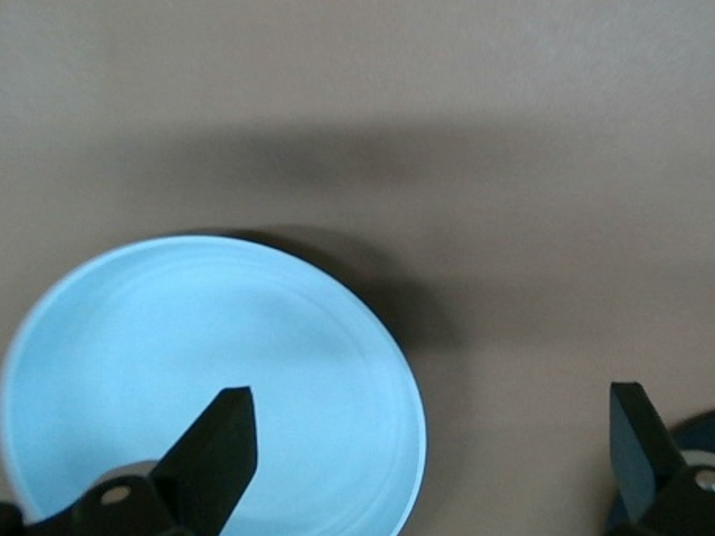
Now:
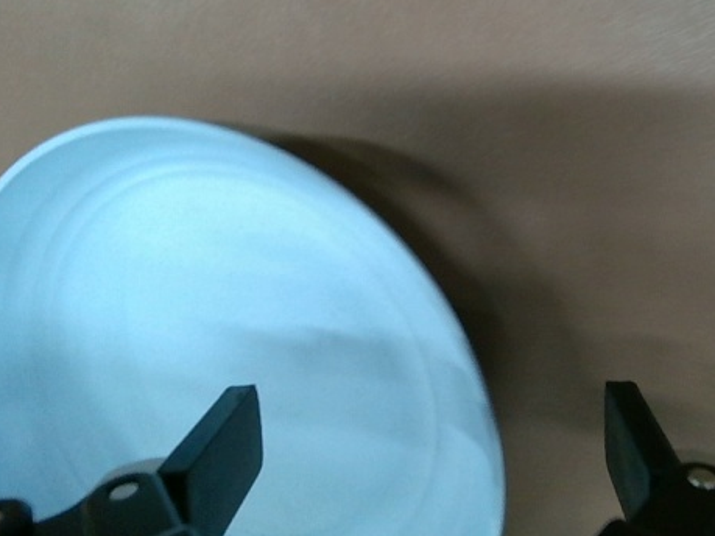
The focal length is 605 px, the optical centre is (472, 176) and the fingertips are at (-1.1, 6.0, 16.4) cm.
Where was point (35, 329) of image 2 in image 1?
[66, 405]
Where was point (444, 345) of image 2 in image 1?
[364, 326]
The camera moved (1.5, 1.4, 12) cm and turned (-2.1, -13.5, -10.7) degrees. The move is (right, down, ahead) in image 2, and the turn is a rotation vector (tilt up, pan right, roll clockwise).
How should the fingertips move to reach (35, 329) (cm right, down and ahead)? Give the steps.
Same point in image 1: (66, 405)
Lens distortion: small
Without the rotation = (66, 405) rotated by (2.1, 13.5, 10.7) degrees = (222, 298)
Disparity in x = 222 − 35 = 187 px
Pixels from centre = 222 − 472 = -250 px
Depth = (focal length × move right − pixels from centre × move ahead) / disparity = (605 × 1.5 − (-250) × 12) / 187 = (907.5 − (-3000)) / 187 = 3907.5 / 187 = 20.9 cm
Right of the camera ≈ -15.3 cm
Down from the camera ≈ 5.3 cm
From the fingertips = (right, down, depth) − fingertips = (-15.3, 5.3, 20.9) − (-1.1, 6.0, 16.4) = (-14.2, -0.7, 4.5) cm
Between the fingers? no
